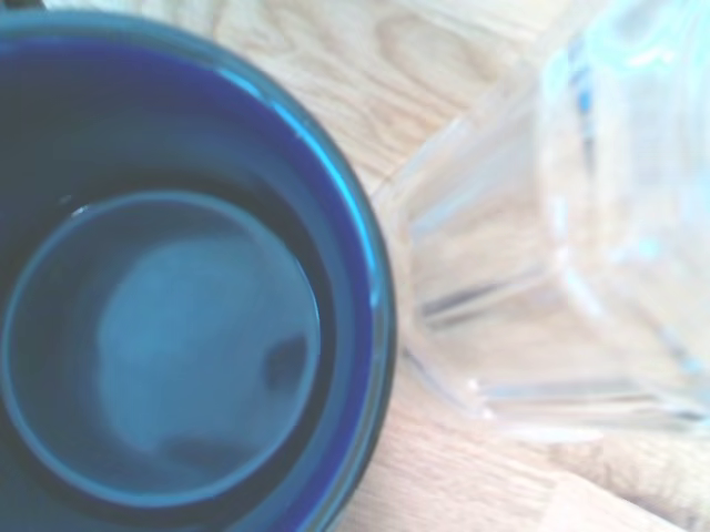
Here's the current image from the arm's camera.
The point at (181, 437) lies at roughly eighteen centimetres from the camera.
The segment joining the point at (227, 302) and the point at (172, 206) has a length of three centimetres.
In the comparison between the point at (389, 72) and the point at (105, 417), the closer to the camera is the point at (105, 417).
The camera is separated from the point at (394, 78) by twenty-one centimetres.
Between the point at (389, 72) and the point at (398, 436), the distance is eleven centimetres.
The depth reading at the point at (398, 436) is nineteen centimetres.
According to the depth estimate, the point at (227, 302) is nineteen centimetres from the camera.
